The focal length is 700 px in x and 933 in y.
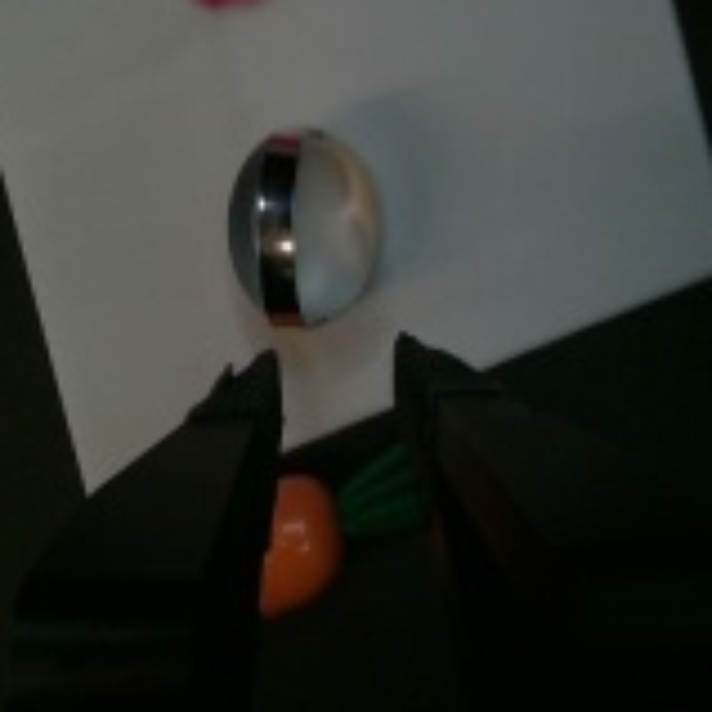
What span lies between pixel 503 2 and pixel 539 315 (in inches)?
3.51

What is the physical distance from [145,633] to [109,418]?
0.784ft

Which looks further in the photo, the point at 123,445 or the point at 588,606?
the point at 123,445

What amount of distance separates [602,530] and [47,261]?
267mm

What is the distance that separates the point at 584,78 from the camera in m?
0.261

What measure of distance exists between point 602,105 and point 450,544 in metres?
0.184

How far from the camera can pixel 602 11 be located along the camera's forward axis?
0.258 metres

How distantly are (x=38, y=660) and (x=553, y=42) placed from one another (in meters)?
0.245

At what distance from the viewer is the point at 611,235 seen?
266 mm

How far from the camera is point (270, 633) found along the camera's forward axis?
0.967 feet

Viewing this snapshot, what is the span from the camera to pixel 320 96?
27.1cm

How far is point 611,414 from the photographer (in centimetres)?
27.2

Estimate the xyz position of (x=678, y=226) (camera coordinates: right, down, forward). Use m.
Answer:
(0.117, -0.036, 0.263)

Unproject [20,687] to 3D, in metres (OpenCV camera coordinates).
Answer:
(-0.034, 0.025, 0.070)

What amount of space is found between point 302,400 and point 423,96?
0.332ft

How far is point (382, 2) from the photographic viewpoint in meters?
0.265

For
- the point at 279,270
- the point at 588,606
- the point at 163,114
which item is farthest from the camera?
the point at 163,114

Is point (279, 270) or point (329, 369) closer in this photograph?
point (279, 270)

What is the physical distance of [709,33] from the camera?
0.838ft

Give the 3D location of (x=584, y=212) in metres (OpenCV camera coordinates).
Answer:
(0.085, -0.040, 0.266)

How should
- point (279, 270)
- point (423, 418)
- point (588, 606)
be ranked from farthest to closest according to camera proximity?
point (279, 270) → point (423, 418) → point (588, 606)

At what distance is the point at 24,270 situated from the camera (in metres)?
0.292

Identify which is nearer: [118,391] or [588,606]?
[588,606]
